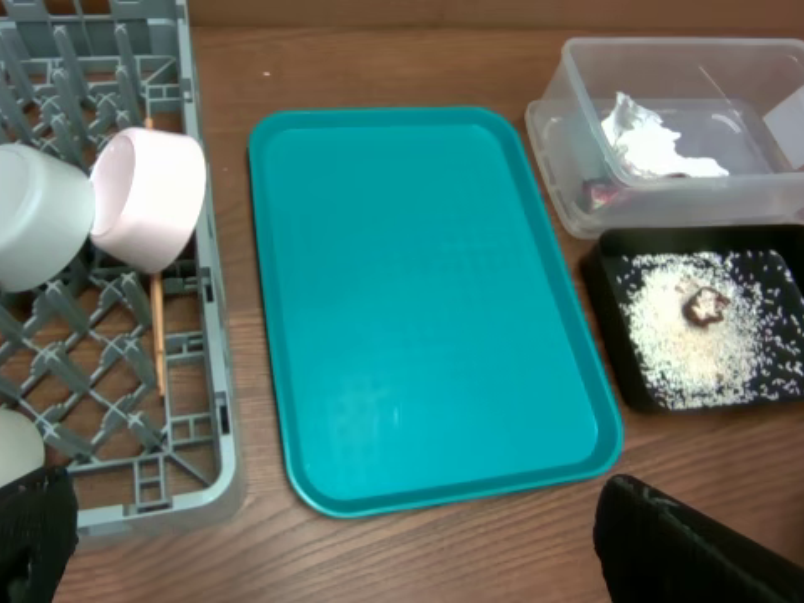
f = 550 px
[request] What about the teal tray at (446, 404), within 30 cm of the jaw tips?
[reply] Nope.
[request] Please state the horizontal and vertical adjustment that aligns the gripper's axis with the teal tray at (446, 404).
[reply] Right 9.6 cm / down 22.3 cm.
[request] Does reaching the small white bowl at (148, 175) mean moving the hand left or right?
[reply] Left.
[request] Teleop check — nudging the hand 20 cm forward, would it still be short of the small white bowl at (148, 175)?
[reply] Yep.
